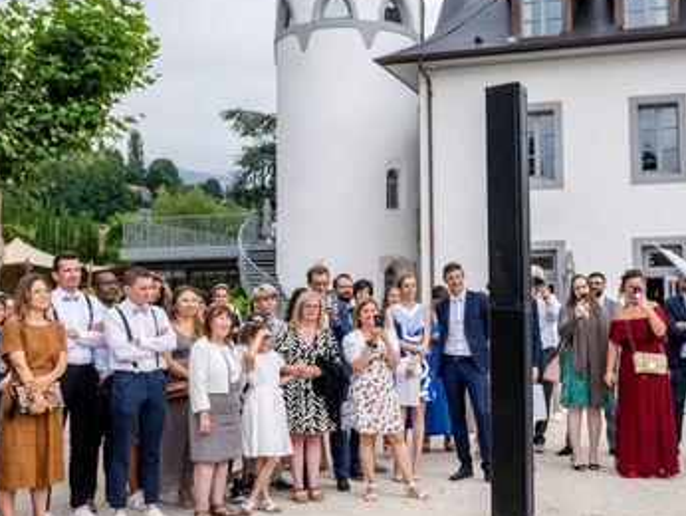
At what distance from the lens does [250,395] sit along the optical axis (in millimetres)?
7799

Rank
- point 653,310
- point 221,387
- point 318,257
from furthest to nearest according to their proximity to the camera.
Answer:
point 318,257 → point 653,310 → point 221,387

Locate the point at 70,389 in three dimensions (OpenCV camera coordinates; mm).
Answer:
(-2151, 1051, 7579)

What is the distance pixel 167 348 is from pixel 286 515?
1.69 metres

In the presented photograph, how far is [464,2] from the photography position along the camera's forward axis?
105ft

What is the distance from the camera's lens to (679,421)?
33.2ft

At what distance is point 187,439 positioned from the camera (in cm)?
822

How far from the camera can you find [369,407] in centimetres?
817

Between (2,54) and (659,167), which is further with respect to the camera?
(659,167)

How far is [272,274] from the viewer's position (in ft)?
90.2

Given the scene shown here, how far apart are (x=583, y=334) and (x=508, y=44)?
11.5 m

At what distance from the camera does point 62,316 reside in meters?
8.05

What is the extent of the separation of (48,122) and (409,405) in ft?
32.5

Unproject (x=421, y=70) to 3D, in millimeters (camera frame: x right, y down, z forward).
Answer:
(1752, -4167, 20221)

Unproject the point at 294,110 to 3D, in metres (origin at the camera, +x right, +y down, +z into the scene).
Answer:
(-1.20, -3.75, 23.46)

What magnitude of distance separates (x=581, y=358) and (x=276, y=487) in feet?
10.9

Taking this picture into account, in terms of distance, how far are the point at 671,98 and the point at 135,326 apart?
1465cm

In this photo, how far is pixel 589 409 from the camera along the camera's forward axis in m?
9.28

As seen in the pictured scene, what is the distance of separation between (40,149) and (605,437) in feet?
34.5

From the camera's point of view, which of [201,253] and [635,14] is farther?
[201,253]

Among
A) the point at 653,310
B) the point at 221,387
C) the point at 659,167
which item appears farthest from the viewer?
the point at 659,167

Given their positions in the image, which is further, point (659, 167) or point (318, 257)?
point (318, 257)

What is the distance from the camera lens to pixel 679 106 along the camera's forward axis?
18521mm
